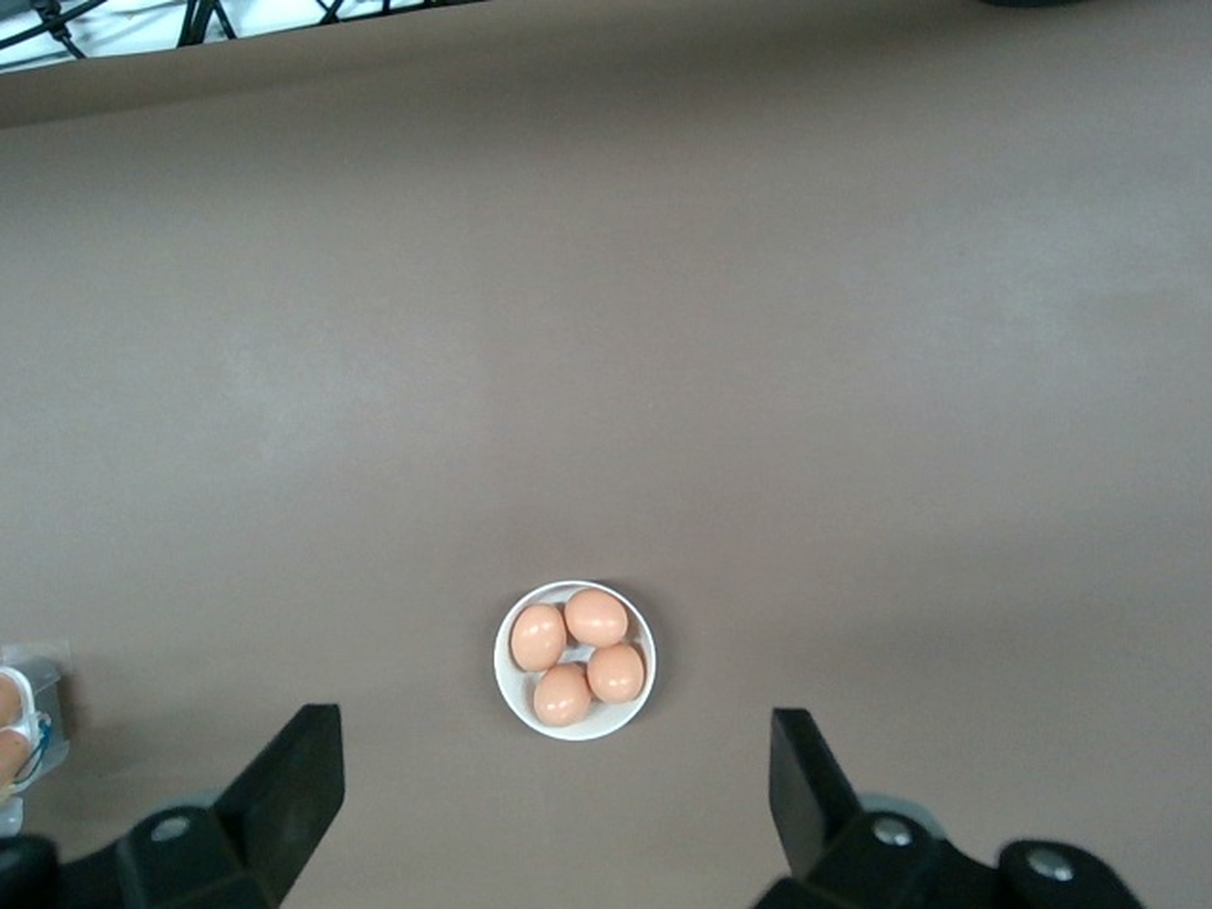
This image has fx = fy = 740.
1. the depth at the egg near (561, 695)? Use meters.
About 0.532 meters from the camera.
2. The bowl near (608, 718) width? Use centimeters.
About 12.0 centimeters.
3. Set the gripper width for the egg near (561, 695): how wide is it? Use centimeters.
It measures about 4.0 centimeters.
